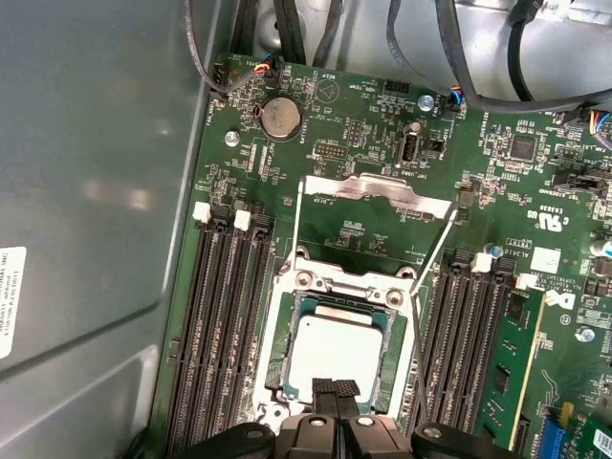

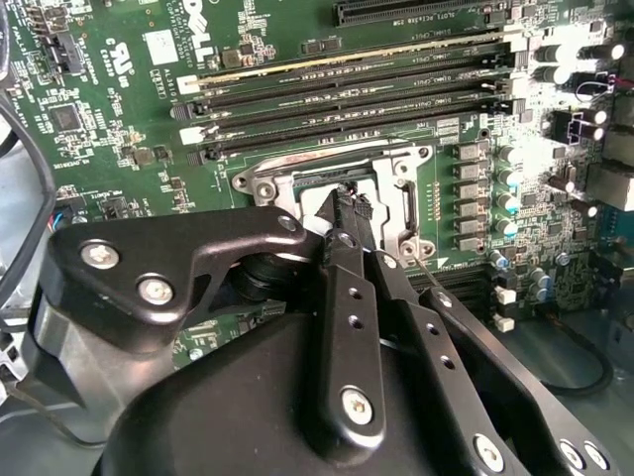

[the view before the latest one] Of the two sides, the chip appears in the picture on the right.
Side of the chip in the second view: left.
